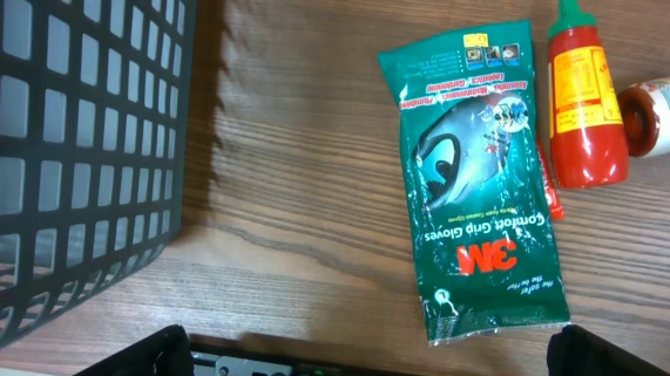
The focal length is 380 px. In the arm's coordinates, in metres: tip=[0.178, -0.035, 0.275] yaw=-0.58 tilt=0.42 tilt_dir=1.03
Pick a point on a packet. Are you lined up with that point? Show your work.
Packet: pixel (460, 75)
Going straight down, the gripper lands at: (381, 233)
Offset right in the image ≈ 0.069 m
Offset up in the image ≈ 0.146 m
Image right, in the arm's axes = (cos(yaw), sin(yaw)) = (cos(-0.58), sin(-0.58)) = (0.836, -0.548)
Image up, in the arm's axes = (-sin(yaw), cos(yaw)) = (0.548, 0.836)
Move = offset right * image right + offset up * image up = 0.069 * (0.836, -0.548) + 0.146 * (0.548, 0.836) = (0.138, 0.084) m
New position = tip + move = (0.178, -0.035) + (0.138, 0.084) = (0.316, 0.049) m
Distance to move = sqrt(0.138^2 + 0.084^2) = 0.162 m
Lined up (within 0.02 m)? 0.162 >= 0.02, so no
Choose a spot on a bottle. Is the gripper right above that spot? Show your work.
Bottle: pixel (588, 135)
Going straight down, the gripper lands at: (381, 233)
Offset right in the image ≈ 0.176 m
Offset up in the image ≈ 0.091 m
Image right, in the arm's axes = (cos(yaw), sin(yaw)) = (cos(-0.58), sin(-0.58)) = (0.836, -0.548)
Image up, in the arm's axes = (-sin(yaw), cos(yaw)) = (0.548, 0.836)
Move = offset right * image right + offset up * image up = 0.176 * (0.836, -0.548) + 0.091 * (0.548, 0.836) = (0.197, -0.020) m
New position = tip + move = (0.178, -0.035) + (0.197, -0.020) = (0.375, -0.055) m
Distance to move = sqrt(0.197^2 + (-0.020)^2) = 0.198 m
Lined up (within 0.02 m)? 0.198 >= 0.02, so no
